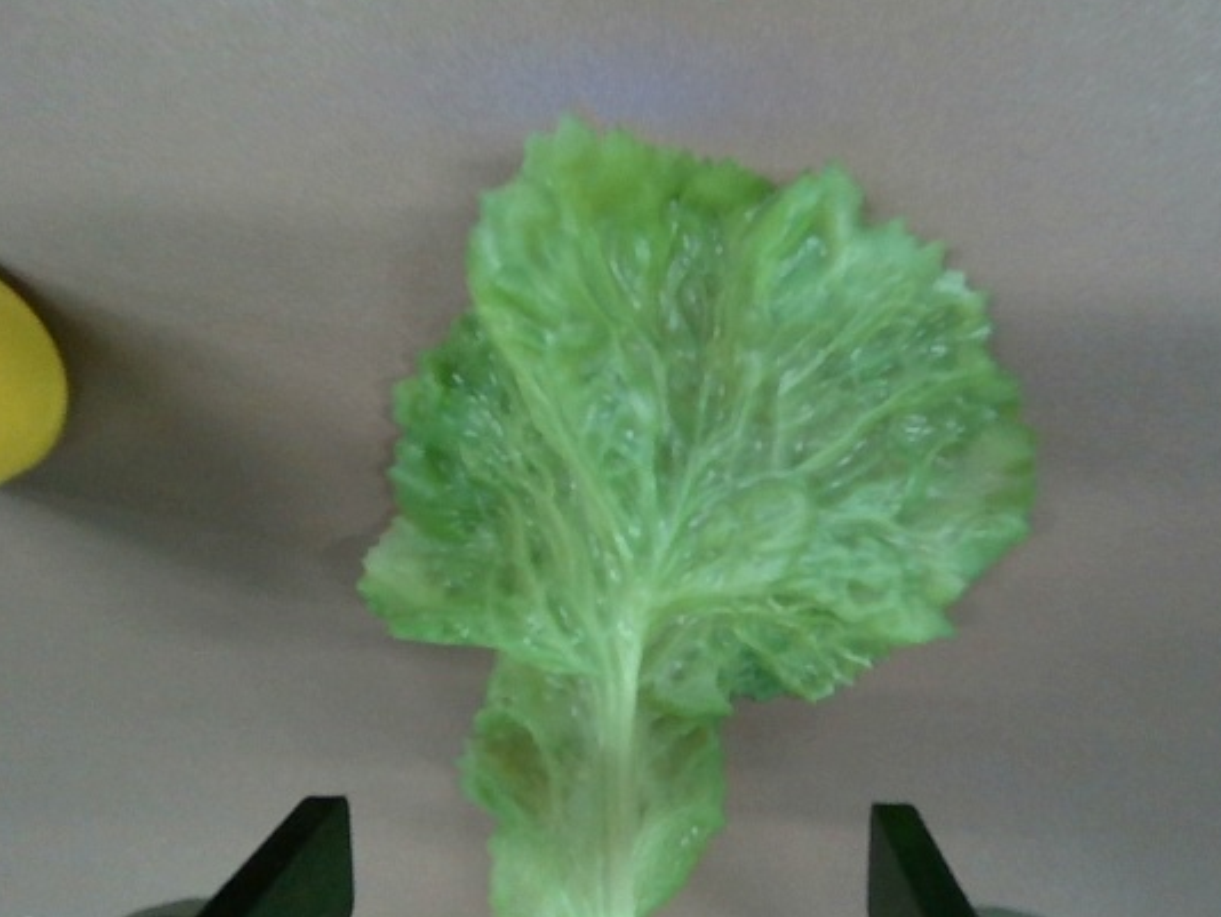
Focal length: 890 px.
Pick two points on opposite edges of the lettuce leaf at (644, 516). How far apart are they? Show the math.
Real size: about 13.0 cm
Endpoints: (465, 767), (860, 218)
Size in pixels = sqrt((860 - 465)^2 + (767 - 218)^2) = 676 px
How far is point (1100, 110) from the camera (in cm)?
14.9
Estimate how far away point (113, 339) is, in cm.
16.9
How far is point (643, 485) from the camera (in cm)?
15.3
